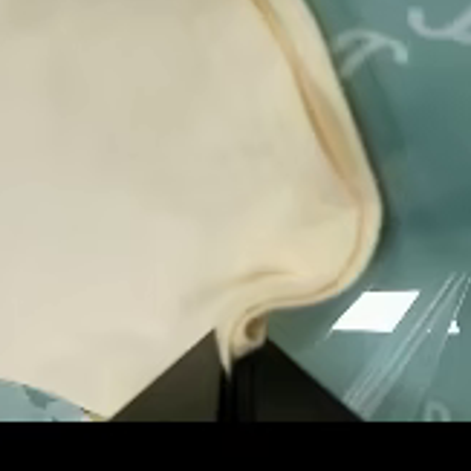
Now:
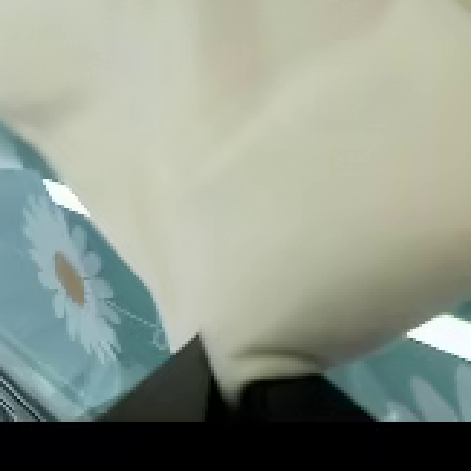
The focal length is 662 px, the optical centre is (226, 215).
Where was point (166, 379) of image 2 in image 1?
on the gripper
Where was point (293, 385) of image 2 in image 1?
on the gripper
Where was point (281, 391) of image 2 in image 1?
on the gripper
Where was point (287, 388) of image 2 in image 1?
on the gripper
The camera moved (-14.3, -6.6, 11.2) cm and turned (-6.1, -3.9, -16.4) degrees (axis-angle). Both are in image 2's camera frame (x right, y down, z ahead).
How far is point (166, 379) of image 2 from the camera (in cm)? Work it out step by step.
Same point in image 1: it moves with the camera, so can't triangulate
Estimated depth ≈ 15.1 cm
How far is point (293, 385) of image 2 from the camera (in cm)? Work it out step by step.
Same point in image 1: it moves with the camera, so can't triangulate
Estimated depth ≈ 14.8 cm
